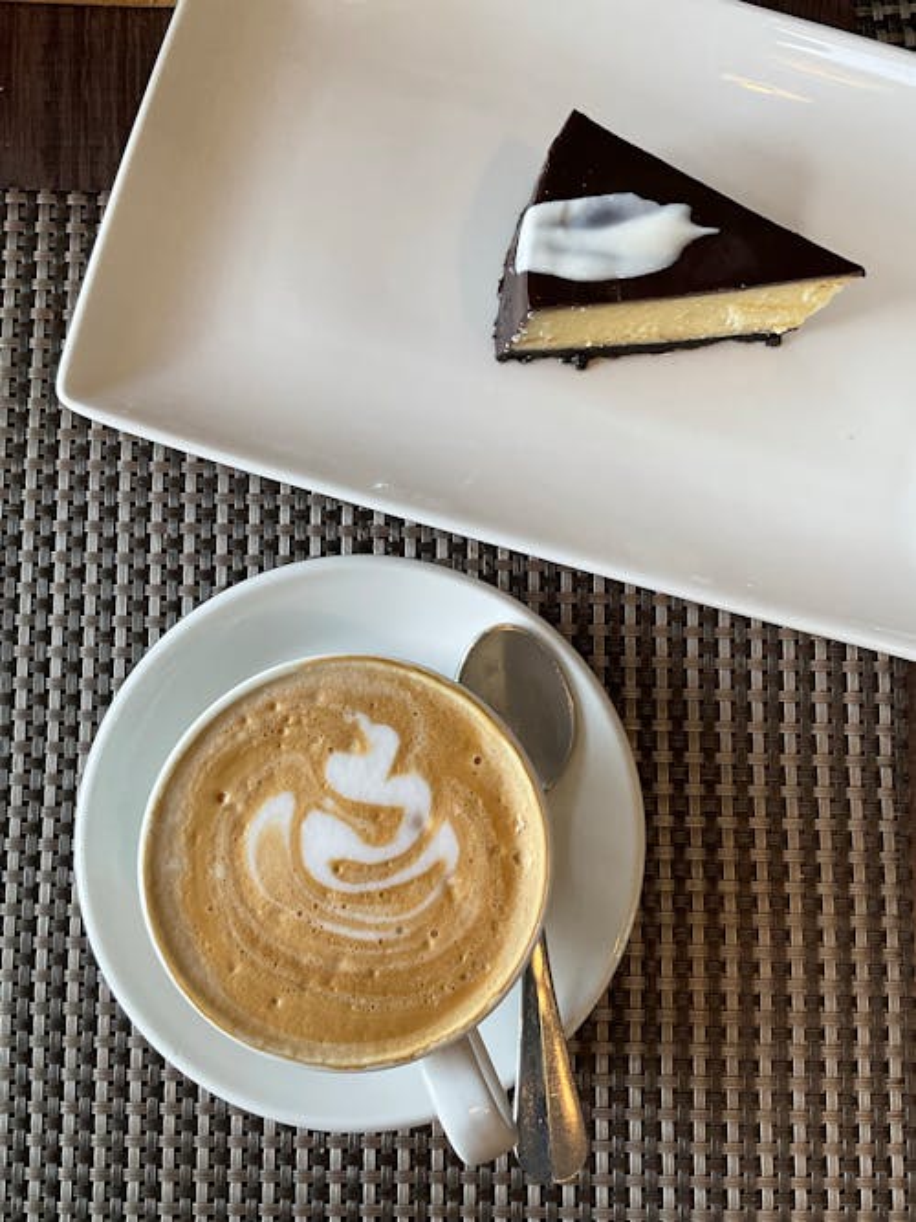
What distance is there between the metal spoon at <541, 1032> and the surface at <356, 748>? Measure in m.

About 0.087 m

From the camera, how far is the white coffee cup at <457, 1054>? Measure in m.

About 0.542 m

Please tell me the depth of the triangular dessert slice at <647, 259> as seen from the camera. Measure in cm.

About 57.5 cm

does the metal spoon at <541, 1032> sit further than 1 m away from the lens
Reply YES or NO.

NO

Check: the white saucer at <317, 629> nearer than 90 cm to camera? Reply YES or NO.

YES

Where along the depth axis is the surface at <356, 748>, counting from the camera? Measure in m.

About 0.547 m

